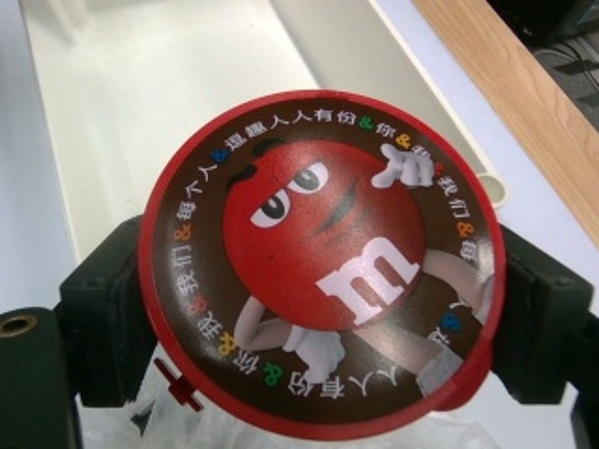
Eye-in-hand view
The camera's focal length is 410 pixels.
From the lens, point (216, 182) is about 8 cm away.
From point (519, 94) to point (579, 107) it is 115 cm.
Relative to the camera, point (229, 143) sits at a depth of 8 cm.
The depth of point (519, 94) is 37 cm.
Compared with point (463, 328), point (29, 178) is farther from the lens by 19 cm.
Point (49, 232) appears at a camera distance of 25 cm.
